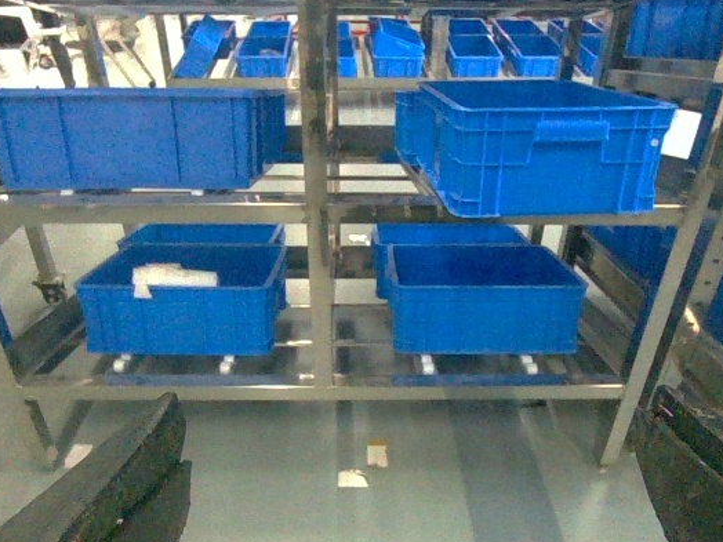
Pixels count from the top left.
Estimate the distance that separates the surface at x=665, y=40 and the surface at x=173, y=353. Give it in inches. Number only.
56
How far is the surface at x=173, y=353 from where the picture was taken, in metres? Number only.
1.26
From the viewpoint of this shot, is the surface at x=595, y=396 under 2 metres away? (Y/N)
Y
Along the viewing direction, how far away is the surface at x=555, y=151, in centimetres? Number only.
80
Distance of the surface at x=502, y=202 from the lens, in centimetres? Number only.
83
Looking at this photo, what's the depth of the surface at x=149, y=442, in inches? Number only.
3
